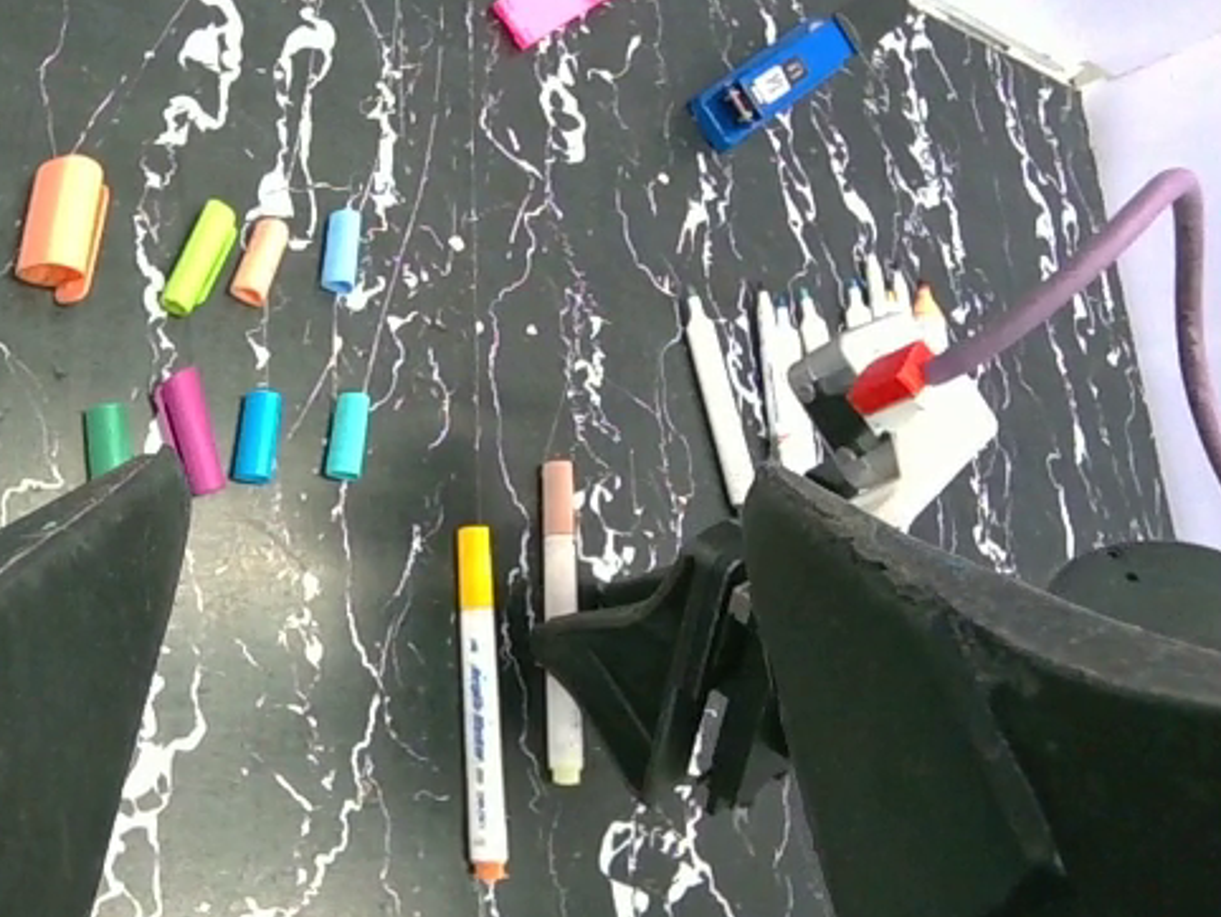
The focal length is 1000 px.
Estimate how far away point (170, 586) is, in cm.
14.4
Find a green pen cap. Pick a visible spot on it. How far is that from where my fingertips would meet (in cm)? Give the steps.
Where the fingertips would meet: pixel (459, 485), depth ≈ 14.9 cm
Green pen cap: pixel (211, 244), depth ≈ 34.3 cm
Ahead = object depth − fingertip depth = 34.3 − 14.9 = 19.4 cm
Right of the fingertips ≈ -8.8 cm
Down from the fingertips ≈ -5.8 cm
Straight-line distance = √(ahead² + right² + down²) = √(19.4² + (-8.8)² + (-5.8)²) = 22.1 cm
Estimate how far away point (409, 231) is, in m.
0.402
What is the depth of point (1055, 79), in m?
0.778
